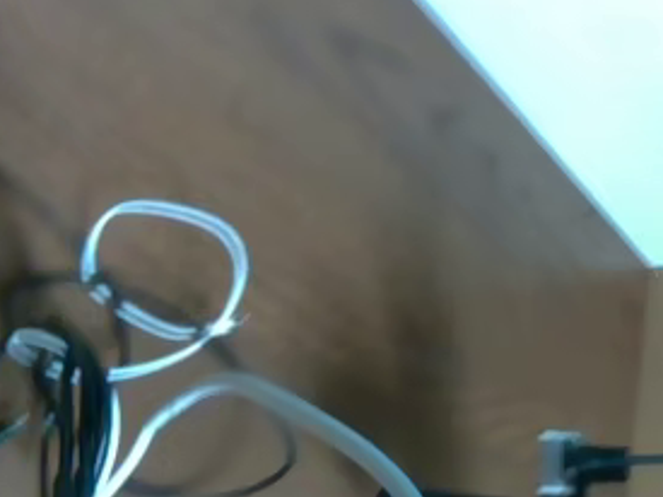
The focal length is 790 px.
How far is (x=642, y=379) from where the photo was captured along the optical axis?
3.418 ft

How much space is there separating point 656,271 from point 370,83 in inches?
25.29

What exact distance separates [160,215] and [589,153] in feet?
1.86

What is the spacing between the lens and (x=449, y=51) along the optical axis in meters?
0.75

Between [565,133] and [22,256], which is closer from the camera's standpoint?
[22,256]

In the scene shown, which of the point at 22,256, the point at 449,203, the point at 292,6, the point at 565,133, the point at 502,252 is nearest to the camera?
the point at 22,256

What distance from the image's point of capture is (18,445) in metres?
0.42

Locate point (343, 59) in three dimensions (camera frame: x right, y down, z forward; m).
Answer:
(0.012, -0.147, 0.635)

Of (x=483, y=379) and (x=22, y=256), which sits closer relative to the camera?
(x=22, y=256)

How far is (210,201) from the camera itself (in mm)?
525

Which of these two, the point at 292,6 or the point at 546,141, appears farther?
the point at 546,141

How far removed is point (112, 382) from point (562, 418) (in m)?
0.58

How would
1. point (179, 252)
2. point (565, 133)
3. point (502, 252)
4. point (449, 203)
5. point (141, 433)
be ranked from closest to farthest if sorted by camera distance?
point (141, 433) < point (179, 252) < point (449, 203) < point (502, 252) < point (565, 133)

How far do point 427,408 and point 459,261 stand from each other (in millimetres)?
144

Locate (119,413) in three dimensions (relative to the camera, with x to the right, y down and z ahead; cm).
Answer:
(-11.6, 9.3, 45.4)

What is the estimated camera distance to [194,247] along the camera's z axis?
510 millimetres

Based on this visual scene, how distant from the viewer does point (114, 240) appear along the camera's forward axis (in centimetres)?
47.1

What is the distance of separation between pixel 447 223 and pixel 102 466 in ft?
1.28

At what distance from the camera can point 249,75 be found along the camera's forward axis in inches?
22.03

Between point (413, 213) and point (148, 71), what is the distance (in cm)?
26.8

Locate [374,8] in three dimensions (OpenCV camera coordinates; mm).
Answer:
(39, -198, 671)

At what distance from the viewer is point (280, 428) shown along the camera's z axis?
549 millimetres

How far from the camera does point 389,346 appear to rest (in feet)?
2.11
